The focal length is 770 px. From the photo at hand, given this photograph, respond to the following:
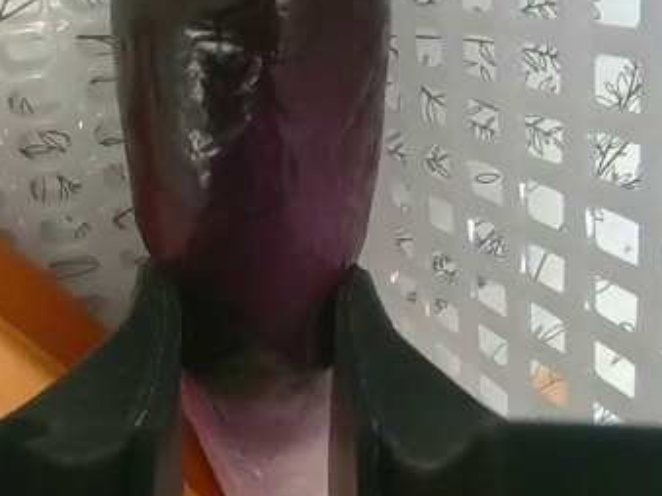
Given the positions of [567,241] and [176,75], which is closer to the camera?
[176,75]

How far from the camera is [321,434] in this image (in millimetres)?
145

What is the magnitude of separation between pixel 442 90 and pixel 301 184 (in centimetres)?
6.6

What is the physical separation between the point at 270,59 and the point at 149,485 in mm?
59

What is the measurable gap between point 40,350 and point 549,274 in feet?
0.36

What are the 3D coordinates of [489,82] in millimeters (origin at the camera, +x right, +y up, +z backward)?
(34, 36, -165)

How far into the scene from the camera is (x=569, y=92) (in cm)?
15.2

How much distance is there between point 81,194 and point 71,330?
0.03 metres

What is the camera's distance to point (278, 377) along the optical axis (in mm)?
132

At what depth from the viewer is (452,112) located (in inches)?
6.74

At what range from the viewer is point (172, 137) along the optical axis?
0.11 m

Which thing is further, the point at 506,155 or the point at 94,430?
the point at 506,155

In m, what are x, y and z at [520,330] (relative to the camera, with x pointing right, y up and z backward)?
(0.046, -0.020, -0.193)

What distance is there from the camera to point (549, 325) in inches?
7.22

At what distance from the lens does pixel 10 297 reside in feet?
0.45

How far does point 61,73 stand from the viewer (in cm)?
14.7

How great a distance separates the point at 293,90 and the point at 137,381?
45 mm

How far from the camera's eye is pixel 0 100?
0.15 meters

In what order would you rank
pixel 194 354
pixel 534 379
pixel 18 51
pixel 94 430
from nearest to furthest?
pixel 94 430, pixel 194 354, pixel 18 51, pixel 534 379

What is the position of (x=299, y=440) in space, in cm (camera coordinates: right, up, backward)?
(-0.6, -3.5, -14.2)

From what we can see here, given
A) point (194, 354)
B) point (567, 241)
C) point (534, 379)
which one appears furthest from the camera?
point (534, 379)

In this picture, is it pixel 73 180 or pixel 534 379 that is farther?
pixel 534 379

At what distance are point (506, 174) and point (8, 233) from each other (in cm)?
11.0
